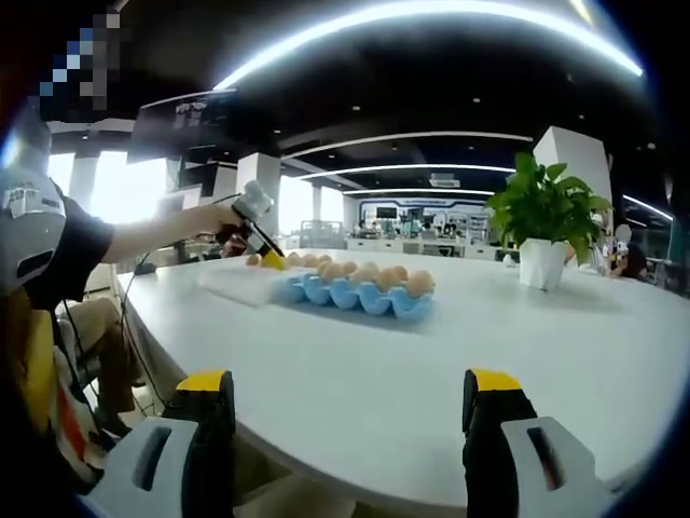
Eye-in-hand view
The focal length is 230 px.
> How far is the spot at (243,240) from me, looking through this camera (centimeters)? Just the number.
47.2
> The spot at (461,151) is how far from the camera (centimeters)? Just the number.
377.4
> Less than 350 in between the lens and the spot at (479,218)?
yes
